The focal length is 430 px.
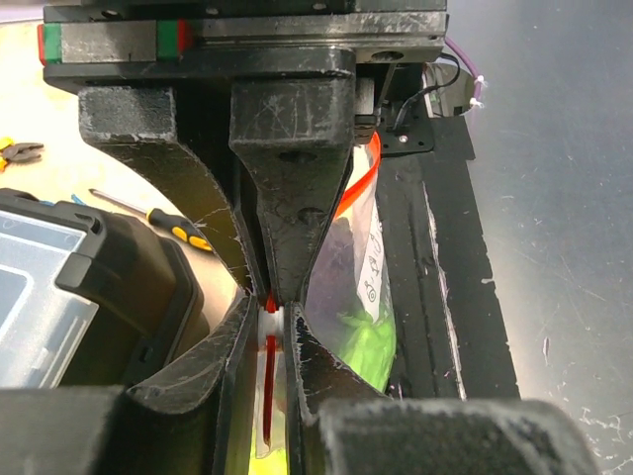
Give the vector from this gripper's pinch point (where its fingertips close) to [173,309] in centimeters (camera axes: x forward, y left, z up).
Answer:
(15.4, 8.8, -2.6)

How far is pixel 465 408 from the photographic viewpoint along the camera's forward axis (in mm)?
33

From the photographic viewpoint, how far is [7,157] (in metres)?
0.520

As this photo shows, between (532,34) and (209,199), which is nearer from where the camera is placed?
(209,199)

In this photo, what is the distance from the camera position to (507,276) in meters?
0.421

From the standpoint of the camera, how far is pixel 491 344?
39.1 centimetres

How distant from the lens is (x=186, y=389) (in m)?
0.073

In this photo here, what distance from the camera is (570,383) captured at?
14.70 inches

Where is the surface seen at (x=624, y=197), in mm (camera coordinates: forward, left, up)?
(455, -318, 41)

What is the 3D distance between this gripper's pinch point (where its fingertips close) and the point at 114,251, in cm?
13.5

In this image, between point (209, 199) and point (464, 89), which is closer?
point (209, 199)

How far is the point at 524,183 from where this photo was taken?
0.469m

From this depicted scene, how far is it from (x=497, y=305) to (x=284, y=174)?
369 millimetres

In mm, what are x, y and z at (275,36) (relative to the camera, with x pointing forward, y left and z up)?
(75, 7, 36)

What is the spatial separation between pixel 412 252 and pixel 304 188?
356mm

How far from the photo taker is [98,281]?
0.225m

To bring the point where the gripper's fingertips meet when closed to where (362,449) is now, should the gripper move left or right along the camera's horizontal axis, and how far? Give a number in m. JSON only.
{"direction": "right", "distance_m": 0.019}

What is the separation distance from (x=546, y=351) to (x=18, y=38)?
840 millimetres

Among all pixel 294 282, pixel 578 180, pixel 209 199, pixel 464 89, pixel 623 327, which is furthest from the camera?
pixel 464 89

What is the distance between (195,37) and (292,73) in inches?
0.75

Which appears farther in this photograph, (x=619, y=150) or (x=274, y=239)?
(x=619, y=150)

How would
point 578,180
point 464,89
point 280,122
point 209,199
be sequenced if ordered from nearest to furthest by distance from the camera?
point 280,122
point 209,199
point 578,180
point 464,89

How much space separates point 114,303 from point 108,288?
12 millimetres

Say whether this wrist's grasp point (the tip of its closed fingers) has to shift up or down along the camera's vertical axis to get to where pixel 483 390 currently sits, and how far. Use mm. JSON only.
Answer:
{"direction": "down", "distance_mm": 107}

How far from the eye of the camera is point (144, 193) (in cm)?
49.7

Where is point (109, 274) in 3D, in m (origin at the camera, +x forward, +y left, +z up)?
(0.233, 0.117, -0.021)

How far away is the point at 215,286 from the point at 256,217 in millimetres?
334
